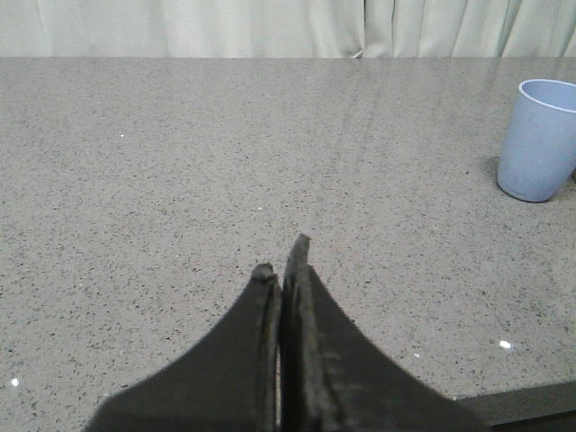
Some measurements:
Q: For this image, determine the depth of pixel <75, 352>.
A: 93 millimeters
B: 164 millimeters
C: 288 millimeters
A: C
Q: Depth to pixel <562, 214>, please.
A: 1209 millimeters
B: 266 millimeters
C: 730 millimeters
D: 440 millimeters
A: D
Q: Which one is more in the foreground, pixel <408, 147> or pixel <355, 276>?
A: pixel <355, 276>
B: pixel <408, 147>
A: A
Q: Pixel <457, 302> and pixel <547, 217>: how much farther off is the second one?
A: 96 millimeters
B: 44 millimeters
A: A
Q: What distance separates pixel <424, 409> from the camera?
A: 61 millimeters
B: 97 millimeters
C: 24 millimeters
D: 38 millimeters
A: A
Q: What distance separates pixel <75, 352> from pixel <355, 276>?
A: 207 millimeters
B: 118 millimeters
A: A
